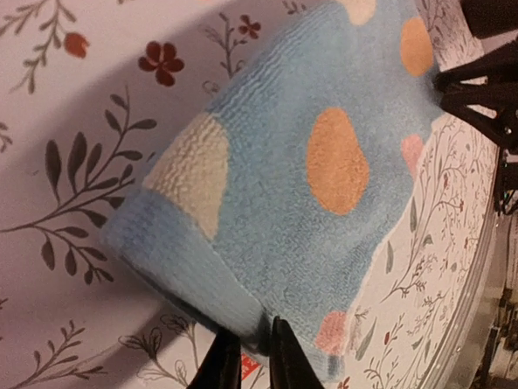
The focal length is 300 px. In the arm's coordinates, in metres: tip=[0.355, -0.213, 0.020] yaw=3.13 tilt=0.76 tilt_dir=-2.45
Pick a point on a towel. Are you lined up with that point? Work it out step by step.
Towel: pixel (259, 218)
Spot straight below the gripper: (226, 311)
Gap right in the image ≈ 0.008 m
Gap up in the image ≈ 0.038 m
Image right, in the arm's axes = (cos(yaw), sin(yaw)) = (cos(3.13), sin(3.13)) = (-1.000, 0.012)
Image up, in the arm's axes = (-sin(yaw), cos(yaw)) = (-0.012, -1.000)
Move = gap right × image right + gap up × image up = 0.008 × (-1.000, 0.012) + 0.038 × (-0.012, -1.000) = (-0.008, -0.038) m
Target = tip + move = (0.355, -0.213) + (-0.008, -0.038) = (0.347, -0.251) m
Length of the move = √((-0.008)² + (-0.038)²) = 0.039 m
Lined up (within 0.02 m)? 0.039 ≥ 0.02, so no
